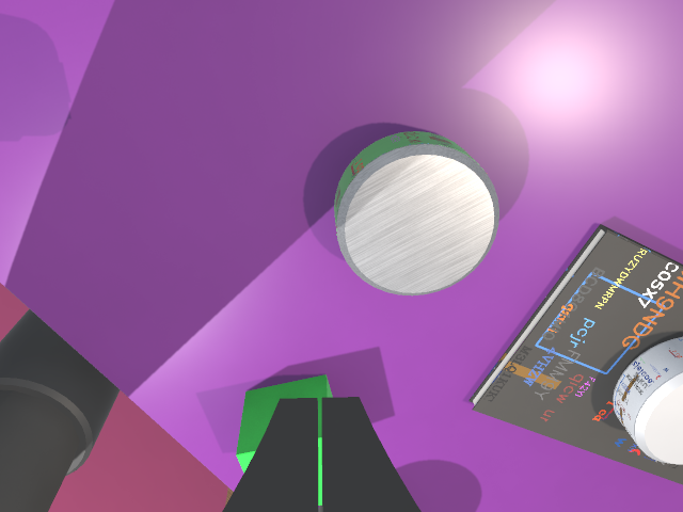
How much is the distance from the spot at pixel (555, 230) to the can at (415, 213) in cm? Best guess: 10.2 cm.
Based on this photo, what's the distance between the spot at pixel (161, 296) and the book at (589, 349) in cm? 27.4 cm
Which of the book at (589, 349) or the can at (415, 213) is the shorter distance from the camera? the can
